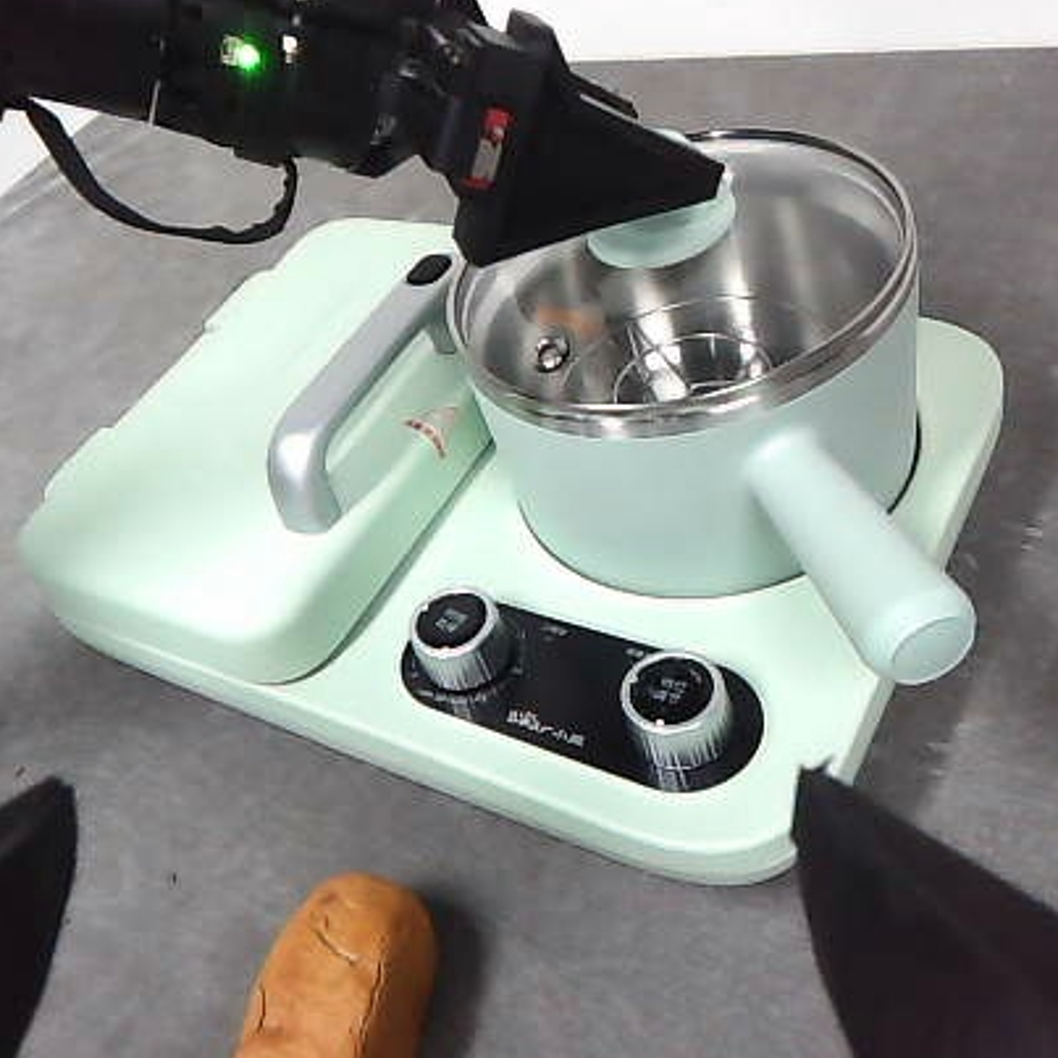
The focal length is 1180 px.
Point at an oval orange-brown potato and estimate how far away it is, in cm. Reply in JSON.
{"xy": [337, 1014], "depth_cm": 36.4}
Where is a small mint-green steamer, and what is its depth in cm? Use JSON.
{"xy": [702, 494], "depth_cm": 38.0}
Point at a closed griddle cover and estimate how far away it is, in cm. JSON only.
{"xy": [206, 521], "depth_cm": 48.5}
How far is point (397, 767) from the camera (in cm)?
43.5
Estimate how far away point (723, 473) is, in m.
0.37
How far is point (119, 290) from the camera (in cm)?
83.9
